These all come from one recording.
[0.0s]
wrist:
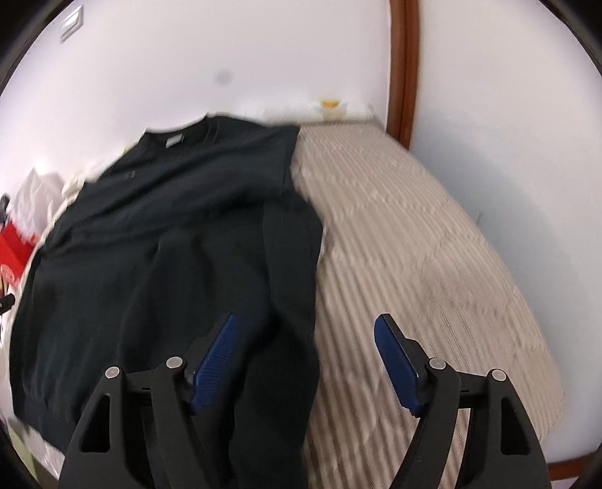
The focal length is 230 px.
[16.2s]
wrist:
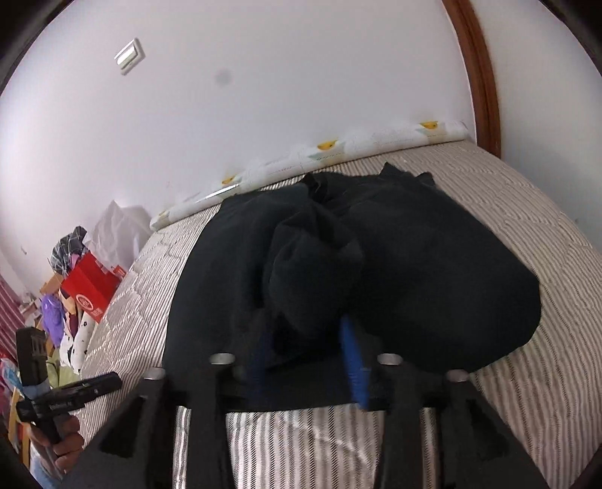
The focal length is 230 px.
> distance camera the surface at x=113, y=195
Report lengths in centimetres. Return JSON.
{"value_cm": 56}
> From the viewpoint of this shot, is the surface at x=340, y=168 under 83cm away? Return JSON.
{"value": true}
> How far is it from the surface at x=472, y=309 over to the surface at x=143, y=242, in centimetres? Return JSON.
{"value_cm": 79}
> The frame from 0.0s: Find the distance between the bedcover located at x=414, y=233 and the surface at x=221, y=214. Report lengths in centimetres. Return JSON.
{"value_cm": 21}
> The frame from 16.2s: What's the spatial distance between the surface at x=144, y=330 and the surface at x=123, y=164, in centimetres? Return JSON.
{"value_cm": 54}
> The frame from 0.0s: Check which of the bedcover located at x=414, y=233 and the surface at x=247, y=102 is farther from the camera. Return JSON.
{"value": "surface at x=247, y=102"}
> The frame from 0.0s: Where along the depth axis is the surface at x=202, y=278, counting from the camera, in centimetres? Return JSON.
{"value_cm": 19}
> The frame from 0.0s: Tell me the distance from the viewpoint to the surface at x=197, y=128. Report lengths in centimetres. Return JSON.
{"value_cm": 39}
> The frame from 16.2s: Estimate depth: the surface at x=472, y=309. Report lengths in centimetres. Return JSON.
{"value_cm": 13}
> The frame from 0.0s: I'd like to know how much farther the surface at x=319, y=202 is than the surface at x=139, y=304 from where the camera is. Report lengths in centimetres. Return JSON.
{"value_cm": 10}
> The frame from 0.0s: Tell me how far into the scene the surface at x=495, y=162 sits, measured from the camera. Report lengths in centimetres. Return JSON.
{"value_cm": 26}
